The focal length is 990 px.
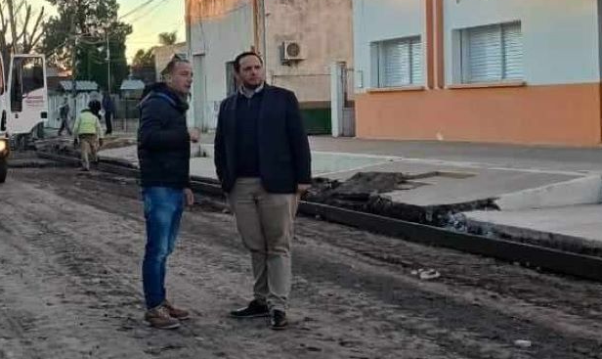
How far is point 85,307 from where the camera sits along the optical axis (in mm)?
7659

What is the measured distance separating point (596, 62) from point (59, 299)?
42.8ft

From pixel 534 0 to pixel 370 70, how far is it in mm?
6539

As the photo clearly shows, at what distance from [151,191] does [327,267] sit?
10.2ft

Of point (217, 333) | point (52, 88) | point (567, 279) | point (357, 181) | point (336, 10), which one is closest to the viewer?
point (217, 333)

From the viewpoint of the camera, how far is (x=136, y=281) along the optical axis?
29.0ft

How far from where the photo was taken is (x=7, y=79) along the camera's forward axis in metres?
20.8

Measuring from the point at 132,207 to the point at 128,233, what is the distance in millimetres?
3239

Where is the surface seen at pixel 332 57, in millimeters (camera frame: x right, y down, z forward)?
(1149, -4449, 36000)

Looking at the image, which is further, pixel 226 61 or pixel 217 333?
pixel 226 61

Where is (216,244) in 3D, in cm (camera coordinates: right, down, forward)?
(-98, 74, 1133)

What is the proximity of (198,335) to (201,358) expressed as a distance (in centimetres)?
64

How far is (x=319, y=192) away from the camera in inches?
627

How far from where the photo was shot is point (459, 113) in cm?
2211

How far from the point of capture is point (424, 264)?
984 centimetres

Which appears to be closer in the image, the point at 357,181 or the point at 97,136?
the point at 357,181

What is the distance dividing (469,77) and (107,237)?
40.4ft

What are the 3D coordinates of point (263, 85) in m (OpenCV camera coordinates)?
(-0.27, -0.68, 7.09)

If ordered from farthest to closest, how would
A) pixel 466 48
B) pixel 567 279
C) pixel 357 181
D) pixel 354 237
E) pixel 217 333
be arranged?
pixel 466 48, pixel 357 181, pixel 354 237, pixel 567 279, pixel 217 333

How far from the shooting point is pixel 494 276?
30.2ft

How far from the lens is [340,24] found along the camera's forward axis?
36.3 m

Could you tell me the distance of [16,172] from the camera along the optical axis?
24.6 meters

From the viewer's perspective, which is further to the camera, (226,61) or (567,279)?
(226,61)
